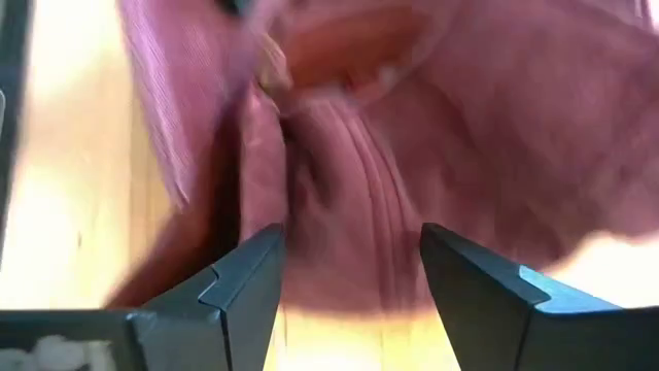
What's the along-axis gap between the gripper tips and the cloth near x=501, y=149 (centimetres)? 2.6 cm
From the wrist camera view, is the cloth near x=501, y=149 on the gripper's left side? No
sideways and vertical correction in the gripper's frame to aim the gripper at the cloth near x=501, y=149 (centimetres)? Right: 5.5 cm, up: 2.5 cm
